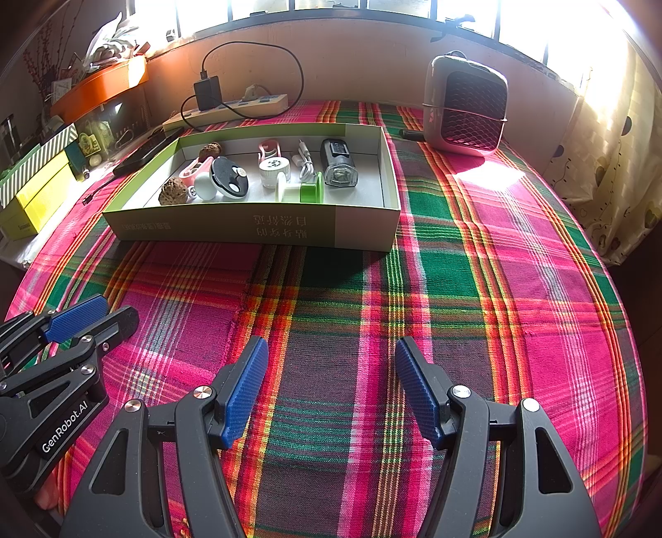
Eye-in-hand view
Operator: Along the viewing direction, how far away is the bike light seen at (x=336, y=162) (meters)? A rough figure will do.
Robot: around 0.20 meters
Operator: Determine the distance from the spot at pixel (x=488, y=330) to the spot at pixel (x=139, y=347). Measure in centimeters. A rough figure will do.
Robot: around 21 centimeters
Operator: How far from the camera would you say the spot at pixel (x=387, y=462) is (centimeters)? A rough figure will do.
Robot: around 9 centimeters
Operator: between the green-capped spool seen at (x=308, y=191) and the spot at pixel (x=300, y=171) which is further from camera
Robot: the spot at pixel (x=300, y=171)
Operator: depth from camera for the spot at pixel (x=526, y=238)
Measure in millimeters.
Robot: around 178 millimeters
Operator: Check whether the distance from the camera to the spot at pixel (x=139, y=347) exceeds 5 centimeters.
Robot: yes
